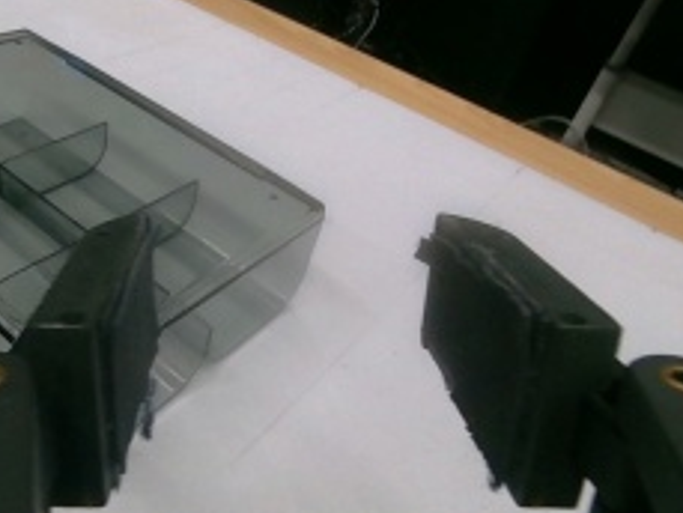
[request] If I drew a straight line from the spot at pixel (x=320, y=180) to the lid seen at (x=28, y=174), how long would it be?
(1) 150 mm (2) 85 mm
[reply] 1
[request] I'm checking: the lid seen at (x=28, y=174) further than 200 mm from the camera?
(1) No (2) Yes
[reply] 2
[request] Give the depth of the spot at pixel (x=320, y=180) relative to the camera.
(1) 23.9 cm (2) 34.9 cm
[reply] 2
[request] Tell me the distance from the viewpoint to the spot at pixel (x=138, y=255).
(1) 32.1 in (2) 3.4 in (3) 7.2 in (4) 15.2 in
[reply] 2
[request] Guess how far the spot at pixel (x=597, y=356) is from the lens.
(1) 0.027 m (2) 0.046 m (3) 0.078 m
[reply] 3
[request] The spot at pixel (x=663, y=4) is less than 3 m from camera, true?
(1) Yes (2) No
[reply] 1
